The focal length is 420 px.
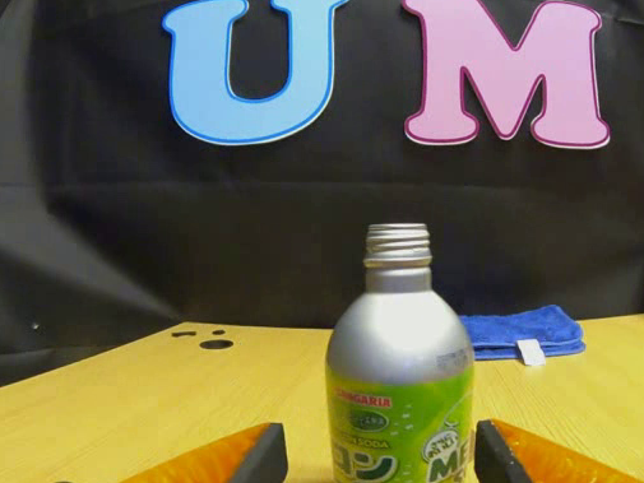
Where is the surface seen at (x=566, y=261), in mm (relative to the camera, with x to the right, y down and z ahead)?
(398, 39, 590)

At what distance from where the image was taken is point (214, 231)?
2.066 feet

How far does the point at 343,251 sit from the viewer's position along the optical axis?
2.036 feet

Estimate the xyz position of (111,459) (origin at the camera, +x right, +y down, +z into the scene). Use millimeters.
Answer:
(-173, 187, 245)

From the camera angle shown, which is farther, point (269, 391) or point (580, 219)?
point (580, 219)

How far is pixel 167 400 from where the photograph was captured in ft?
1.232

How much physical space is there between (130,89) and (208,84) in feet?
0.484

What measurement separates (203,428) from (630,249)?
714mm

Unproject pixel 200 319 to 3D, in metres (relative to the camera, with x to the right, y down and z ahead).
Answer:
(-0.211, 0.149, 0.676)

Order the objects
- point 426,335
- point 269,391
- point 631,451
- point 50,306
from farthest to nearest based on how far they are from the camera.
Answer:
point 50,306, point 269,391, point 631,451, point 426,335

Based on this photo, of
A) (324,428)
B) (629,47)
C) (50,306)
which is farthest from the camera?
(50,306)

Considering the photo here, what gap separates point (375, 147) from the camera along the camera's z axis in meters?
0.575

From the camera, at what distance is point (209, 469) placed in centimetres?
11.2

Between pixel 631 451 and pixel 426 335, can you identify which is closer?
pixel 426 335

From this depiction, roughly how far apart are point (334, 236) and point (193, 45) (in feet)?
1.374

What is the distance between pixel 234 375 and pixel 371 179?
0.357m

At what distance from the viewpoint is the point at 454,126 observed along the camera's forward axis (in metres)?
0.549

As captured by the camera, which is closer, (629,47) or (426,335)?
(426,335)

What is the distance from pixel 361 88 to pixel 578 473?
1.892ft

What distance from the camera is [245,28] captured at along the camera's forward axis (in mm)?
558

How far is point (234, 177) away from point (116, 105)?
265 mm

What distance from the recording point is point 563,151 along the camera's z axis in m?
0.545

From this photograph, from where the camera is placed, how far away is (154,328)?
0.669 meters
